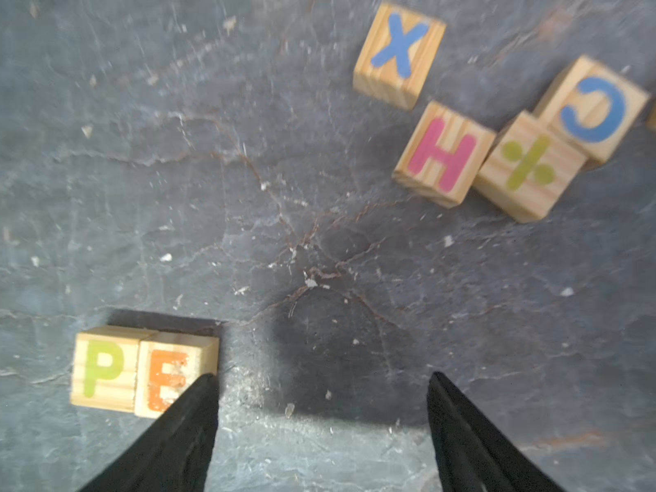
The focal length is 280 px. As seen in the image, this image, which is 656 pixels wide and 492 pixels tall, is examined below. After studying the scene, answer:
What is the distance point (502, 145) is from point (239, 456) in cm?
17.1

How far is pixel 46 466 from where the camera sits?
135 mm

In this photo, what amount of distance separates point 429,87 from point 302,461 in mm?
171

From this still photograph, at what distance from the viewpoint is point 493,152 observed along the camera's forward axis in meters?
0.112

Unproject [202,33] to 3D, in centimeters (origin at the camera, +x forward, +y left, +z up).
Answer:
(13.6, 6.4, 10.1)

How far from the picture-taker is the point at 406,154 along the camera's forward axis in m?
0.113

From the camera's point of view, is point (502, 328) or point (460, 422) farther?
point (502, 328)

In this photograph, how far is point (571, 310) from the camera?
0.121 meters

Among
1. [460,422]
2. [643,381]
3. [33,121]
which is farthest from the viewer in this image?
[33,121]

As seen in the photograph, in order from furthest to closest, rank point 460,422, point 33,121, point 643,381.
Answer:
point 33,121 → point 643,381 → point 460,422

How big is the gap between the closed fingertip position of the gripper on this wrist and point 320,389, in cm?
3.3

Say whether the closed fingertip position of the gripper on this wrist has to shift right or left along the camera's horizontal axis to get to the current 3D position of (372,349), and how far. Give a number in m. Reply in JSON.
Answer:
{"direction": "right", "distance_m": 0.021}

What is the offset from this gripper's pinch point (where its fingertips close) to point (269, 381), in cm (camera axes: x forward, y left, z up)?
(3.2, 2.6, -1.0)

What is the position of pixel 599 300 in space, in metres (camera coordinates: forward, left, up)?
(0.121, -0.116, -0.022)

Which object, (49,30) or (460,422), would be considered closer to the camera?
(460,422)

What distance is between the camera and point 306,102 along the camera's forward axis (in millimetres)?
132

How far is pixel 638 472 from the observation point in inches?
4.65

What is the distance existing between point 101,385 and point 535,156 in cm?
20.3

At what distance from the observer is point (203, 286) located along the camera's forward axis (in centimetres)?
13.2

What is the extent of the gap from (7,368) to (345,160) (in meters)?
0.196

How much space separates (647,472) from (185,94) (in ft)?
0.847

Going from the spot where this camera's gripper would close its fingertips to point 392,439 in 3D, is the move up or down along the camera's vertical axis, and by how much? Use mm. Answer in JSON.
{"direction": "down", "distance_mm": 32}

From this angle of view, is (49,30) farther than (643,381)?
Yes

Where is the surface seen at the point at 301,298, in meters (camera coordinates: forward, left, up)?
(0.129, 0.012, -0.022)

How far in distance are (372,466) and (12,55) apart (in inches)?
10.58

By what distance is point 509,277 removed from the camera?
0.405 ft

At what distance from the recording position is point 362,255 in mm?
128
